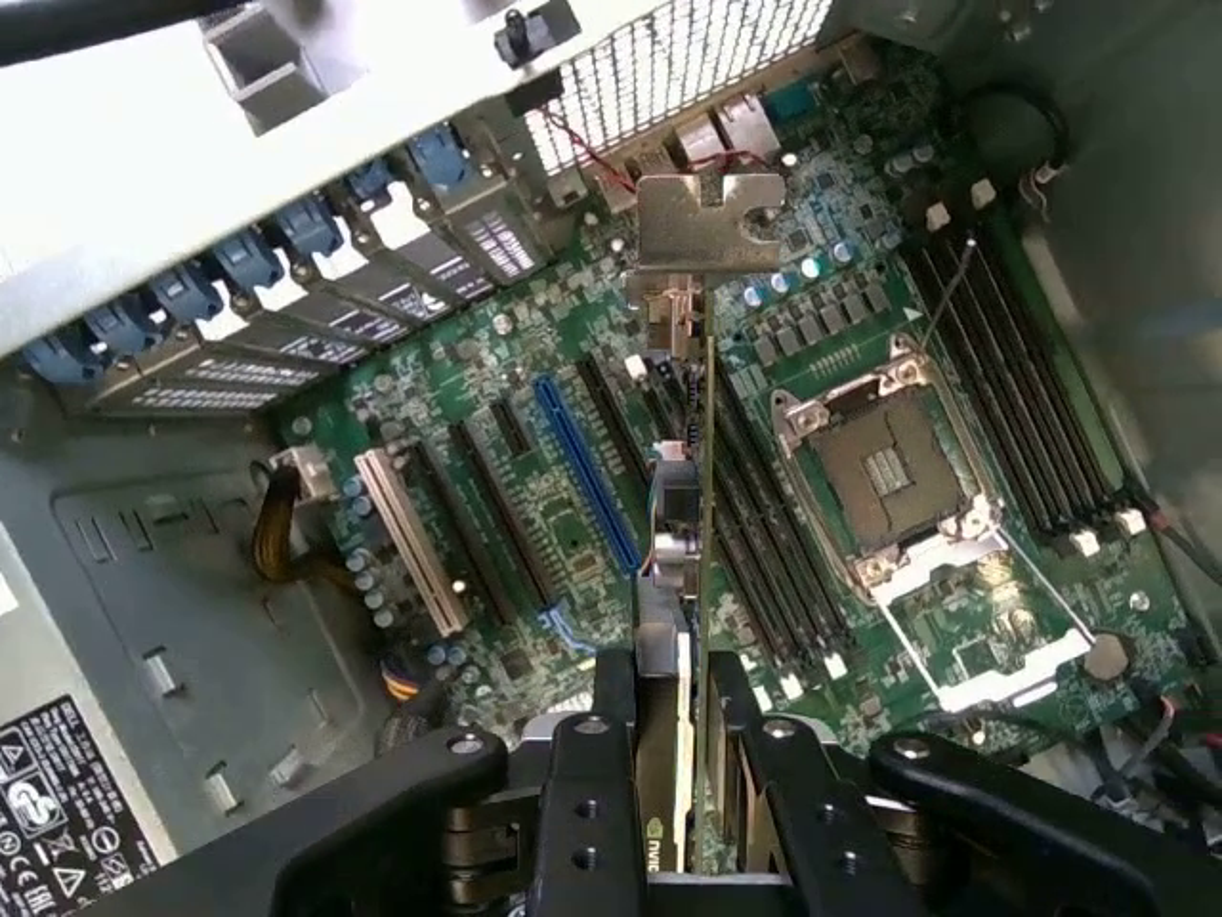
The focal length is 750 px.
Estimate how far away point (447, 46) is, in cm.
17.1
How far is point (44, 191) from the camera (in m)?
0.347
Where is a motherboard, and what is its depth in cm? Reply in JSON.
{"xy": [898, 428], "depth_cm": 31.8}
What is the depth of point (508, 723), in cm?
33.5
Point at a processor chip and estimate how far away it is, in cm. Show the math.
Location: (892, 478)
Edges: (860, 410), (916, 534)
Span in the image = √((916 - 860)² + (534 - 410)²) = 136 px
True span ≈ 5.8 cm
Depth = focal length × true span / span in the image = 750 × 5.8 / 136 = 32.0 cm
